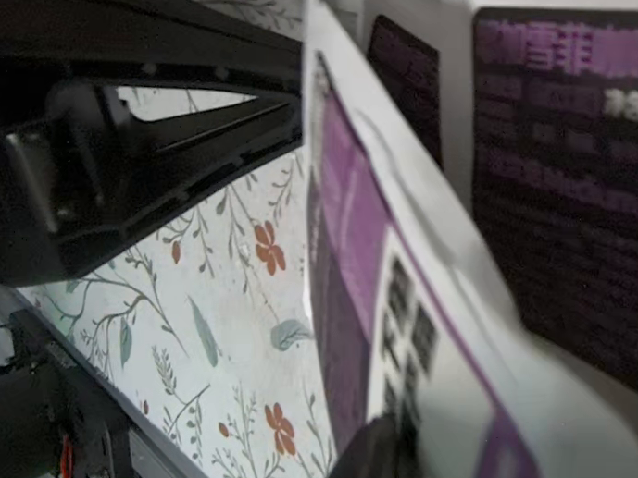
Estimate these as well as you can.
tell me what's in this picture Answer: a black gripper finger reaches in from the left next to a blurry white and purple package with printed text, over a pale surface with a floral pattern.
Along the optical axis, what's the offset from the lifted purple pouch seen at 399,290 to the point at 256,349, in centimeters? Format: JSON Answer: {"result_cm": 14.3}
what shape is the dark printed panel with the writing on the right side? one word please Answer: rectangular
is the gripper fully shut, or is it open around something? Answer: open around something
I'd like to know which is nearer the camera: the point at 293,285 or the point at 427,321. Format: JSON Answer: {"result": "point at 427,321"}
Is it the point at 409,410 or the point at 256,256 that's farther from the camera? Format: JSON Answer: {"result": "point at 256,256"}
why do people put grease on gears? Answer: it cuts down friction and wear so the gears run smoothly and last longer.
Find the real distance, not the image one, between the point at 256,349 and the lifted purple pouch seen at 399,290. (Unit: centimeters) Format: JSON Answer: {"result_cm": 14.9}
